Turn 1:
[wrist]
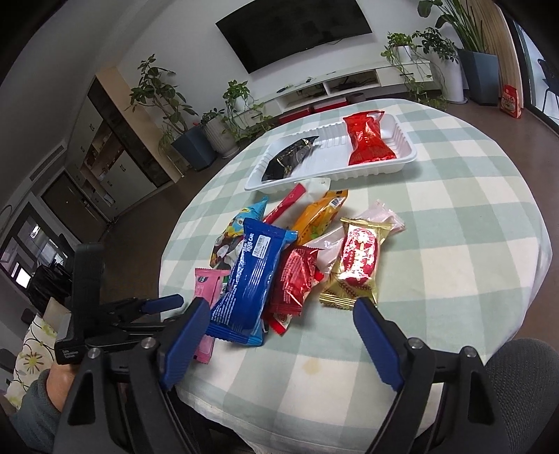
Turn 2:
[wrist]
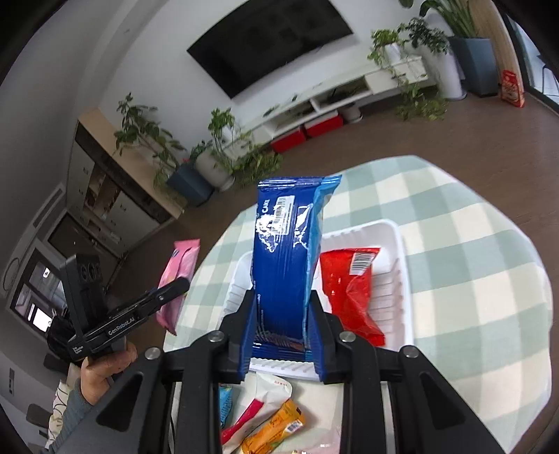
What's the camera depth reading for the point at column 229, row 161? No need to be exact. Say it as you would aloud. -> Two hundred one centimetres.
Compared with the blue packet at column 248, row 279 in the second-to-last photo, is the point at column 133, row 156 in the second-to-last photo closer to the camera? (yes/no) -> No.
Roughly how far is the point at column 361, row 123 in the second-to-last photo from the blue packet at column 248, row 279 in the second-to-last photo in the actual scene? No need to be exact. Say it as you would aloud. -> Twenty-nine centimetres.
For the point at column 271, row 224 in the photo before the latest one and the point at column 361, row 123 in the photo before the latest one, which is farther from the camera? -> The point at column 361, row 123 in the photo before the latest one.
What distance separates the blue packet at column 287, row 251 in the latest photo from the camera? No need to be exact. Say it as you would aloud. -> Ten centimetres.
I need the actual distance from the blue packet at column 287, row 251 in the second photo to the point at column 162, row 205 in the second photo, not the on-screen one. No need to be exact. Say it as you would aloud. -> Three hundred nine centimetres.
